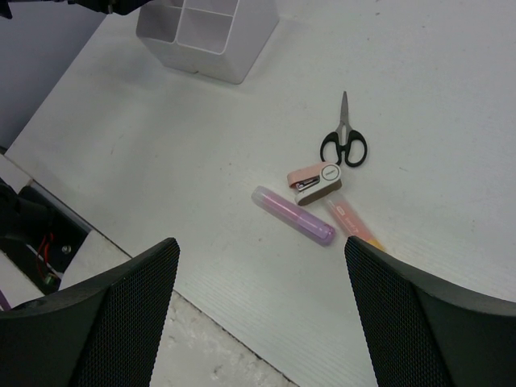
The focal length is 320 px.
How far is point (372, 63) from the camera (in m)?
0.440
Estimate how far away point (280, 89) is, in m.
0.475
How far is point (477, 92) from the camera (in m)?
0.381
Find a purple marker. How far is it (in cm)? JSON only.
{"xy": [309, 225], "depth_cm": 37.5}
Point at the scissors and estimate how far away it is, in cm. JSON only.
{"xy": [334, 137], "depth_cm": 41.5}
